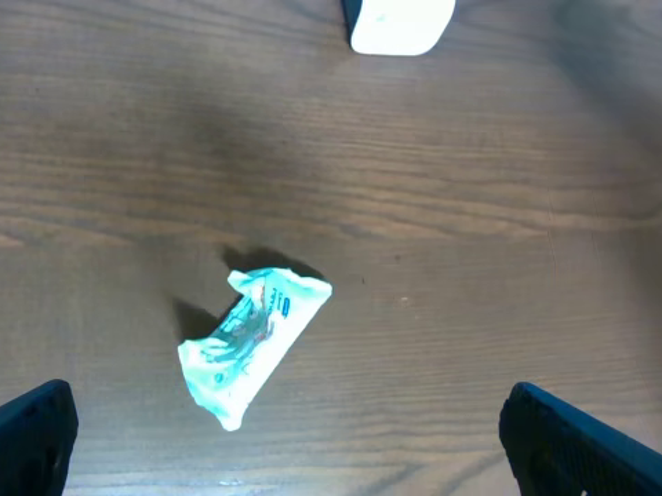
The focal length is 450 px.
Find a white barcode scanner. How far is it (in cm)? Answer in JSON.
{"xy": [397, 26], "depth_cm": 40.4}
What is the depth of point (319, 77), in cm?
41.5
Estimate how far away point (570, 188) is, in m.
0.445
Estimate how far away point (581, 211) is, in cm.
44.0
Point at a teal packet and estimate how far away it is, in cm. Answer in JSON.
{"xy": [229, 360], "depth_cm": 29.6}
